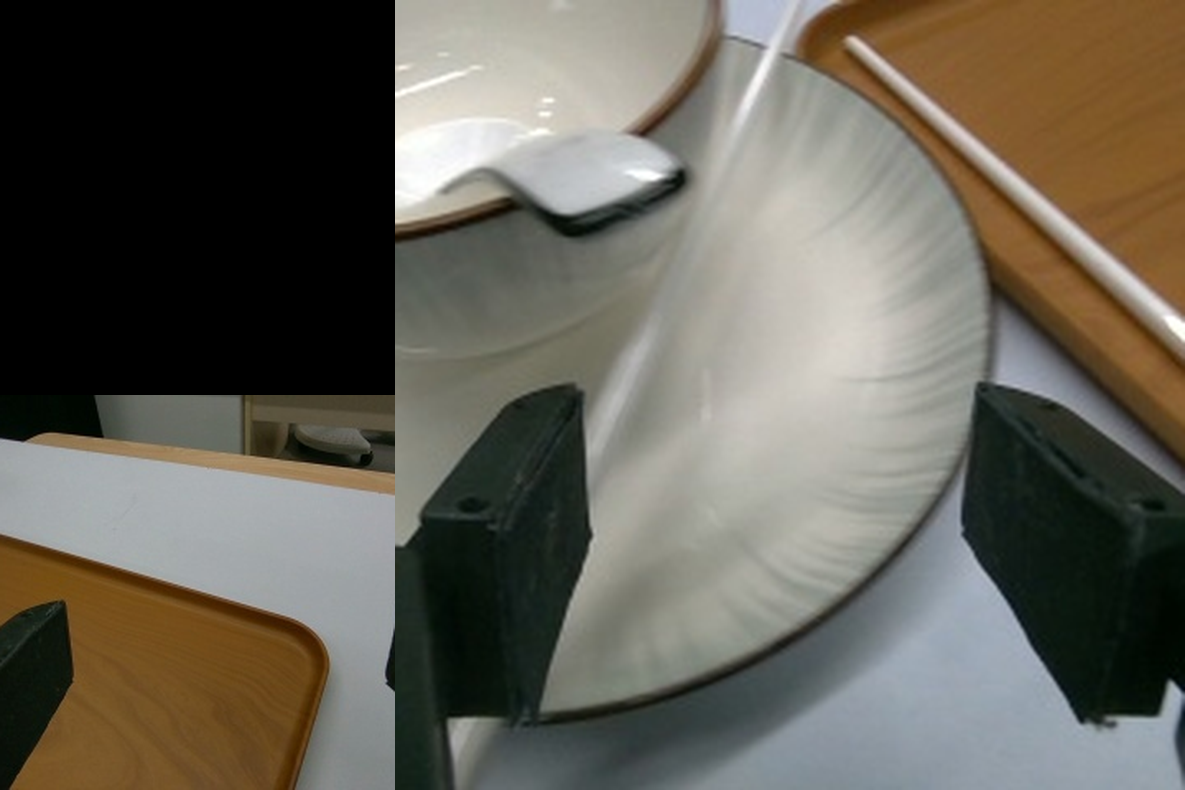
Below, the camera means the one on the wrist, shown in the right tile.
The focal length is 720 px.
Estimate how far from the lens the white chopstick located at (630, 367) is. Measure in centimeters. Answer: Roughly 16.2 cm.
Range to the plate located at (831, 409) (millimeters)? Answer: 159 mm or so.
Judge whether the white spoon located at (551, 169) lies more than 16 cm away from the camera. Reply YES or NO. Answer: NO
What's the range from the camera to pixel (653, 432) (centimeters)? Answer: 15.4 cm, roughly.
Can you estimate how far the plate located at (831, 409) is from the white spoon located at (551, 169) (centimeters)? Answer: Best guess: 9.0 cm.
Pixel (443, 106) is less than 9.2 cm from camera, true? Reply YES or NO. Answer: NO
